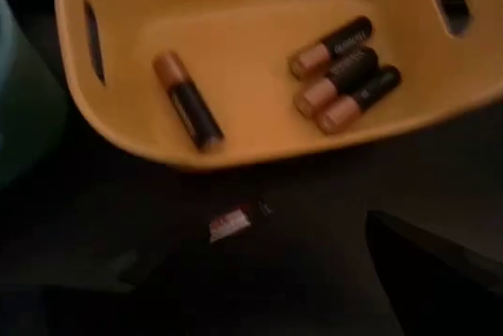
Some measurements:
From fingertips to the copper-topped battery at (343, 40), what's the distance (inches)?
4.1

